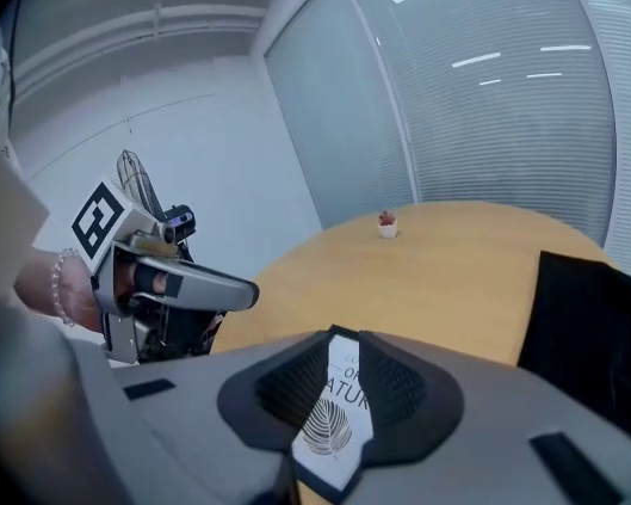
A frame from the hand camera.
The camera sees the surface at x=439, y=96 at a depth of 2.0 ft.
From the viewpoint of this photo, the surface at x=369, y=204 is 4.5 ft away.
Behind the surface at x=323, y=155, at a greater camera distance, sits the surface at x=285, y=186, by 1.1 ft.
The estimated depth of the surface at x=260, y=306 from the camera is 1.6 ft.
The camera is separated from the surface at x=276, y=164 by 5.7 ft.
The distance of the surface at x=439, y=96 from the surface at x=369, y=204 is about 3.0 ft.
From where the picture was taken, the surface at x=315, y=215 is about 6.6 ft away.
